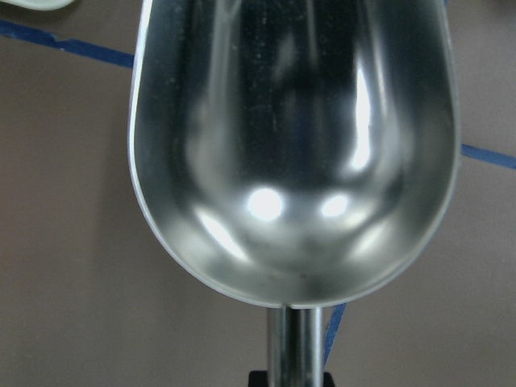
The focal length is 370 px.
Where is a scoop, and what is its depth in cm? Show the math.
Position in the image: (294, 141)
Edge pixels: (136, 193), (451, 193)
Size in pixels = 451 - 136 = 315 px
Real size ≈ 10.6 cm
Distance from the camera = focal length × real size / size in pixels = 370 × 10.6 / 315 = 12.5 cm
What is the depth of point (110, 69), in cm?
26.9
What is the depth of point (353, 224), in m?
0.13
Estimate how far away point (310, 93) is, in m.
0.14
